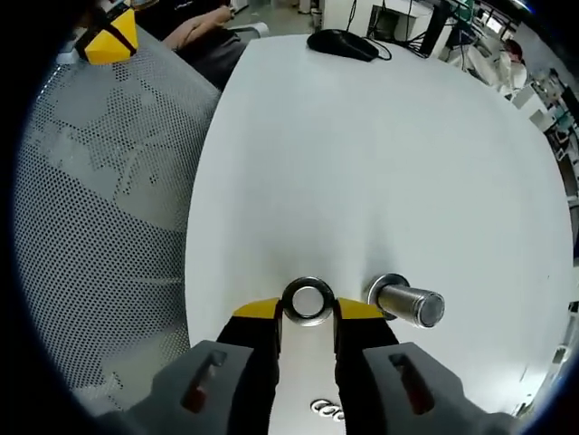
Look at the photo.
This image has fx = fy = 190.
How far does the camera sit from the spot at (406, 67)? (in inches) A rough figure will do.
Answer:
8 inches
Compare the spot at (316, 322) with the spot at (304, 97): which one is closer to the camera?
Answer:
the spot at (316, 322)
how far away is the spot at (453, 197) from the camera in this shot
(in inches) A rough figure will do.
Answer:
6 inches
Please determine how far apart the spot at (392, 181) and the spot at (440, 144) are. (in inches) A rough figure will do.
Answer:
4 inches
